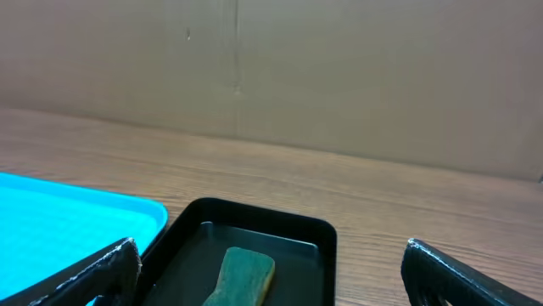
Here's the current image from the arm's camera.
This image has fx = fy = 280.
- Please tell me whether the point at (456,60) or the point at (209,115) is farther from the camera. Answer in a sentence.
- Between the point at (456,60) and the point at (209,115), the more distant from the lens is the point at (209,115).
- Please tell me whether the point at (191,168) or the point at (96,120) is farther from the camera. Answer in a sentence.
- Between the point at (191,168) and the point at (96,120), the more distant from the lens is the point at (96,120).
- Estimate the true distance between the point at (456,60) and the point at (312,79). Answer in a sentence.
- The point at (456,60) and the point at (312,79) are 26.7 cm apart.
